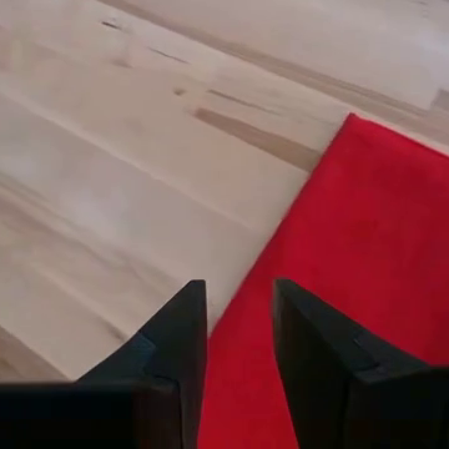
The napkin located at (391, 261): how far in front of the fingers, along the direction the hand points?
0.088 m
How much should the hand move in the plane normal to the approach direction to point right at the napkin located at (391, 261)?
right by 0.086 m, down by 0.033 m
